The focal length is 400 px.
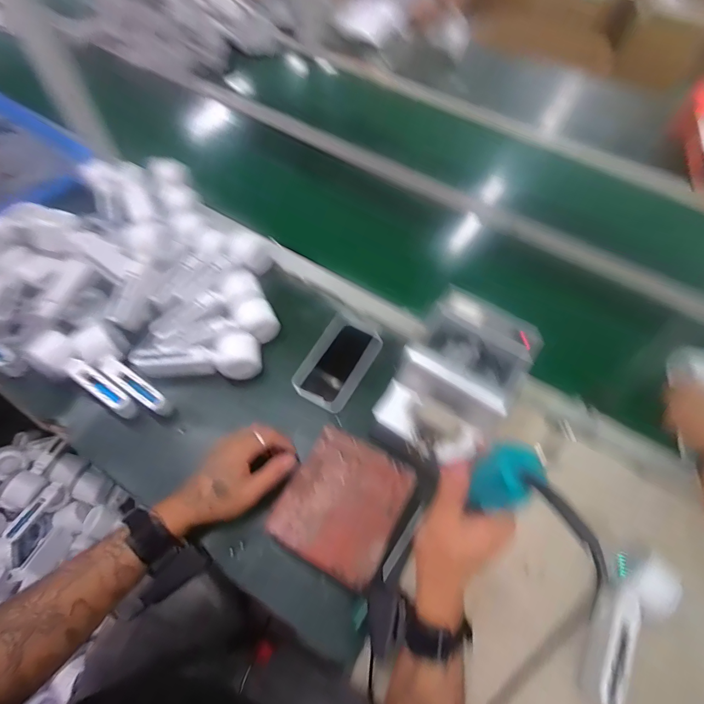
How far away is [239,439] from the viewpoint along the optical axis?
465 mm

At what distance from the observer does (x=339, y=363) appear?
0.59 metres

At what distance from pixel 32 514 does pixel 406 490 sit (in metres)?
0.68

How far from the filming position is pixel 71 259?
1.909 ft

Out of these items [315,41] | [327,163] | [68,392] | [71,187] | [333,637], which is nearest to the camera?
[333,637]

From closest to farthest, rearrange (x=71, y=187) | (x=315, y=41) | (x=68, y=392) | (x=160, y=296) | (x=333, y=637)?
(x=333, y=637) < (x=68, y=392) < (x=160, y=296) < (x=71, y=187) < (x=315, y=41)

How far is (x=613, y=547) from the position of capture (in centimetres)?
44.1

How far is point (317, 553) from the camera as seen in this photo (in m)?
0.43

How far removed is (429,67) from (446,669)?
4.128 feet

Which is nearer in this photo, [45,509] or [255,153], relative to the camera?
[45,509]

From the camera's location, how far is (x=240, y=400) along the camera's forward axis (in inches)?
22.74

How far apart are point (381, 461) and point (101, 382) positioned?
37.4 centimetres

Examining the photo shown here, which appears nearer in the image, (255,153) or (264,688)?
(264,688)

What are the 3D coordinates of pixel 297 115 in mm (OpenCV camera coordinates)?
(-161, -698, 1174)

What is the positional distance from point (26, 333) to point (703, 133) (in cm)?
138.1

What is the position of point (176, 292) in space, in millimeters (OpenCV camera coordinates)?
(-263, -88, 595)

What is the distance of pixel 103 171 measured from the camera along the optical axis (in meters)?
0.69

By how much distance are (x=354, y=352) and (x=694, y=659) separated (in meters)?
0.52

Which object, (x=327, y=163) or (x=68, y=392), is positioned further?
(x=327, y=163)

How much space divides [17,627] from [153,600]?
111 mm

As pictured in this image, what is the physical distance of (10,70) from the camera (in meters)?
1.17

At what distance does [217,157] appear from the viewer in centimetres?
116.8

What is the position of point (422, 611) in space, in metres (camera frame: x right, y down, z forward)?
(0.064, 0.236, 0.358)
